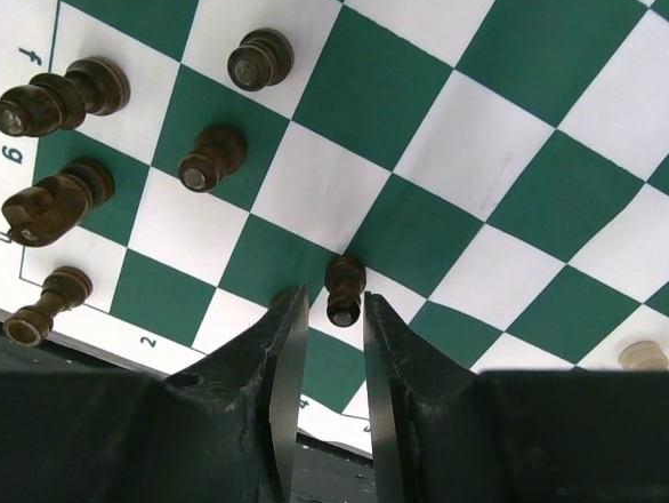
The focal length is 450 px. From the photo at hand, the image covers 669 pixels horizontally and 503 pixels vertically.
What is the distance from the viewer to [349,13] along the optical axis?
0.124 meters

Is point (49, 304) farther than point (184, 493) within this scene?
Yes

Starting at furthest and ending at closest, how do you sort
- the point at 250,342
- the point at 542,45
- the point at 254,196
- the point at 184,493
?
the point at 254,196 > the point at 542,45 > the point at 250,342 > the point at 184,493

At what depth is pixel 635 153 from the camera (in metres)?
0.138

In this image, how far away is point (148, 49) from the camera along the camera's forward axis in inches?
5.26

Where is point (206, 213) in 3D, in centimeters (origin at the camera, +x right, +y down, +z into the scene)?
(-4.6, -1.4, 16.1)

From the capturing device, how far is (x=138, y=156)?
15.1cm

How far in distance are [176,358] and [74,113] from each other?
0.116m

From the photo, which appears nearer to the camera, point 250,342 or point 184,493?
point 184,493

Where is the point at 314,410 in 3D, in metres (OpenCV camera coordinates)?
(-0.009, 0.074, 0.209)

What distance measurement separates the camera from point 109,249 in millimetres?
172

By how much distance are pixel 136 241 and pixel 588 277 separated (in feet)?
0.554

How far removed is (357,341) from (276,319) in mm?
78

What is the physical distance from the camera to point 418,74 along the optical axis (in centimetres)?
13.1

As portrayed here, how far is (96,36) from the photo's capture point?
13.3 centimetres

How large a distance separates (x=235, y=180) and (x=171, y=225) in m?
0.032

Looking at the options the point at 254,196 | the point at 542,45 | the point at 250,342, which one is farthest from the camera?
the point at 254,196

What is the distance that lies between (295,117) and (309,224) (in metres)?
0.038

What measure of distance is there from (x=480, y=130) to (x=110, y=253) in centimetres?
14.2

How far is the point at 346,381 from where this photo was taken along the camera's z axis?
0.197 m

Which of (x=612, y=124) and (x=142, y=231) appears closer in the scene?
(x=612, y=124)

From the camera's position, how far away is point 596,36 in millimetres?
122

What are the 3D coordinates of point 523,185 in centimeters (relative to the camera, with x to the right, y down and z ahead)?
(6.2, -2.2, 14.6)
